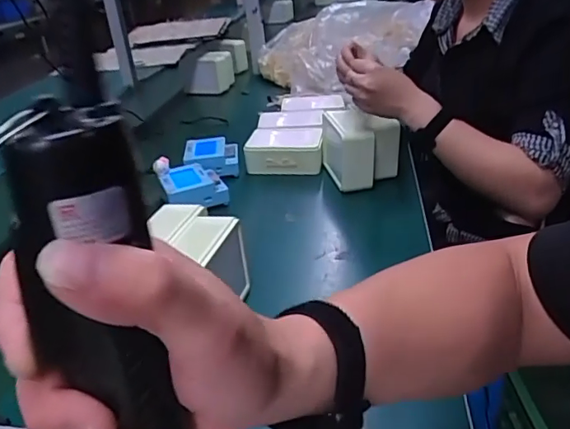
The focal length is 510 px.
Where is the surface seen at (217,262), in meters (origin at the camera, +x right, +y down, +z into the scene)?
(-0.078, 0.056, 0.590)

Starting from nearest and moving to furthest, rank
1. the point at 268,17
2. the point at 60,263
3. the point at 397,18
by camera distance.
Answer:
1. the point at 60,263
2. the point at 397,18
3. the point at 268,17

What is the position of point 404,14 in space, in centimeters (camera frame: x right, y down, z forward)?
(33.5, -56.2, 142.6)

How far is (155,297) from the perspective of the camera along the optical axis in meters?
0.15

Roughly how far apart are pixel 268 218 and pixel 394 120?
24.9cm

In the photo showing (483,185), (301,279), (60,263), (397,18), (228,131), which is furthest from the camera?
(397,18)

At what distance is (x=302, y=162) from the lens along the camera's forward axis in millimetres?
906

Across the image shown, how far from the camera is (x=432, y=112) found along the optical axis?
712mm

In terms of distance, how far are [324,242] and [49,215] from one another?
59.5cm

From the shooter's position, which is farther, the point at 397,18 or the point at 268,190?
the point at 397,18

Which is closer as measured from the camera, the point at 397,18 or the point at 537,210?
the point at 537,210

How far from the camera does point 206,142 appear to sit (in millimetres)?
970

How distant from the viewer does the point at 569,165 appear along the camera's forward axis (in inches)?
26.53

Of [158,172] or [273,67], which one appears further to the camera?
[273,67]

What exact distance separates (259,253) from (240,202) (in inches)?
5.41

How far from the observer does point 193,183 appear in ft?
2.67

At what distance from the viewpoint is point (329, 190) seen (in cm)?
84.7

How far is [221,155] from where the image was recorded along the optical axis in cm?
92.6

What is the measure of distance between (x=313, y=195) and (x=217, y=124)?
49.5 centimetres

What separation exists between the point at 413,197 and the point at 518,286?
0.52 metres

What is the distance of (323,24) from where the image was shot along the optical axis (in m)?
1.40

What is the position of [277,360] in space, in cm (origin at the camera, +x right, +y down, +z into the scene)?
(-0.3, 6.0, 20.7)

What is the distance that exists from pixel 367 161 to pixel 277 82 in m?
0.71
